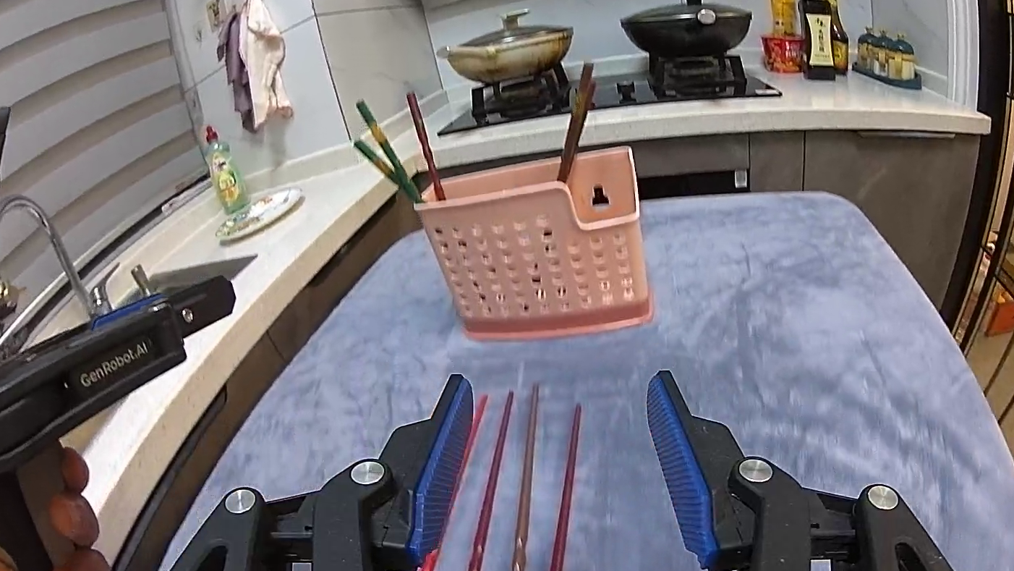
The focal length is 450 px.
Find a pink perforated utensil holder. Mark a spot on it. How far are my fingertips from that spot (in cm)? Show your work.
Where the fingertips would meet: at (564, 398), depth: about 12.9 cm
Pink perforated utensil holder: at (551, 260), depth: about 37.2 cm
Ahead = object depth - fingertip depth = 37.2 - 12.9 = 24.3 cm
Right of the fingertips: about -0.9 cm
Down from the fingertips: about -4.8 cm
Total distance = sqrt(ahead^2 + right^2 + down^2) = sqrt(24.3^2 + (-0.9)^2 + (-4.8)^2) = 24.8 cm
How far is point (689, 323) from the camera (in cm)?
38.5
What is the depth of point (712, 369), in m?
0.334
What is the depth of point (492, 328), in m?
0.424
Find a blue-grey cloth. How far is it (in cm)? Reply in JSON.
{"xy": [772, 340], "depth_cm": 34.3}
